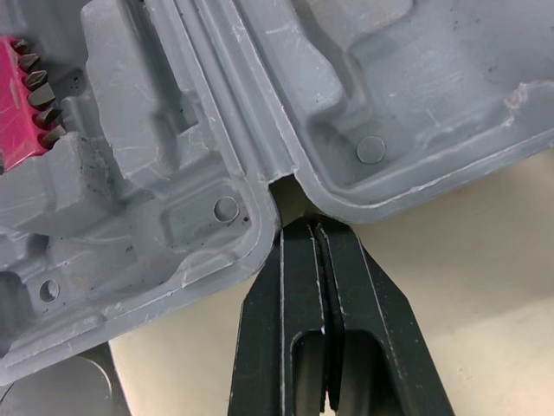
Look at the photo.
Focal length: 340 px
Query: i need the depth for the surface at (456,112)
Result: 0.087 m
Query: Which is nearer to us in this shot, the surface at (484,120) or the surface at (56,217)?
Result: The surface at (484,120)
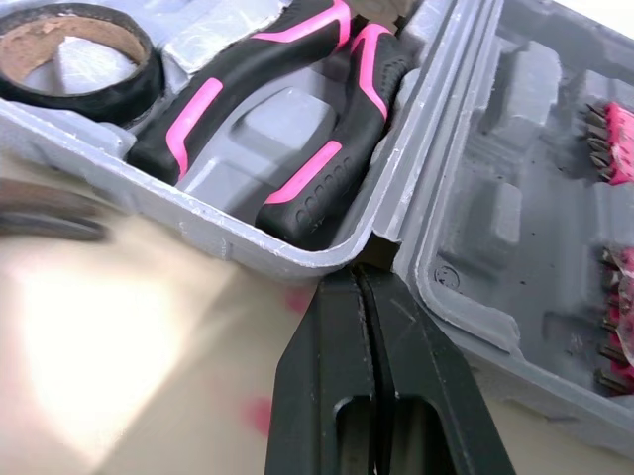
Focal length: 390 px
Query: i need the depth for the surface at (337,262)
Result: 0.084 m
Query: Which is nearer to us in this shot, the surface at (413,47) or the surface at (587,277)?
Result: The surface at (587,277)
